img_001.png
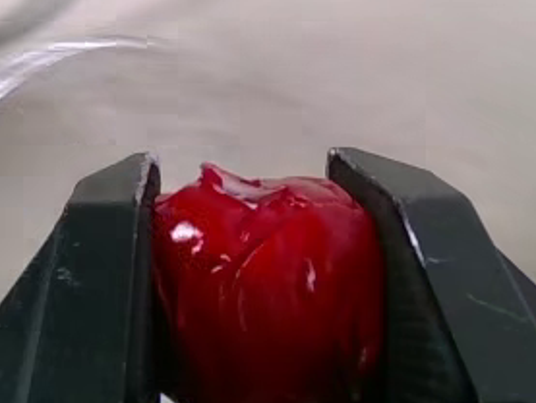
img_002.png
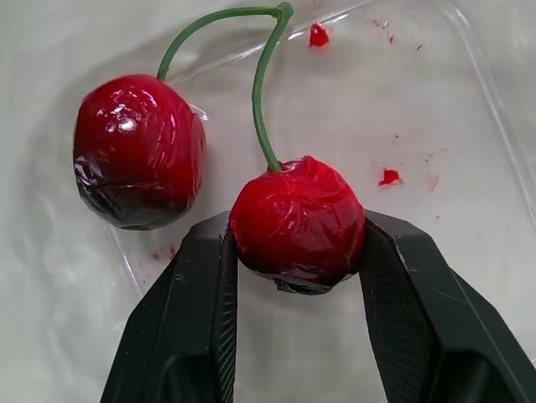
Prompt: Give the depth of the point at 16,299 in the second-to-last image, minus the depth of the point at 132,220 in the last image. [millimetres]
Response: -25 mm

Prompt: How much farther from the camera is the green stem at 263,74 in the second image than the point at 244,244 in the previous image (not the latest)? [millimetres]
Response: 29 mm

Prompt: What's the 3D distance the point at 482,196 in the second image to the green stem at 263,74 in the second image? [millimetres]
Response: 61 mm

